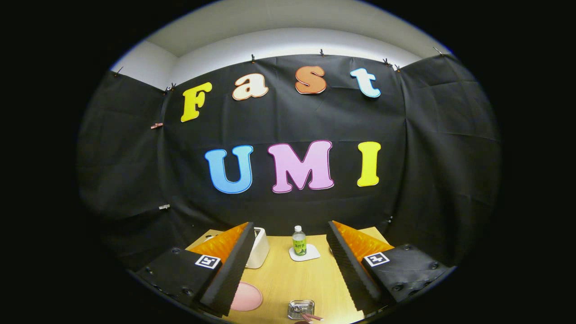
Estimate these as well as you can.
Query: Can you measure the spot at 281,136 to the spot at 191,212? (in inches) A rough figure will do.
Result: Estimated: 37 in.
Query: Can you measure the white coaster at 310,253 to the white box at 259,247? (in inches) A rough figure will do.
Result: Estimated: 10 in.
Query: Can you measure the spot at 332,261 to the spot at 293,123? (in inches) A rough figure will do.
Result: Estimated: 33 in.
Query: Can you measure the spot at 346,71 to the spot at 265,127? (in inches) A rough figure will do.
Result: Estimated: 29 in.
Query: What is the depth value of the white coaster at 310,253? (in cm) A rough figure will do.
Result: I'd say 58 cm.
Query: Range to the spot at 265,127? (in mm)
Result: It's 824 mm away.
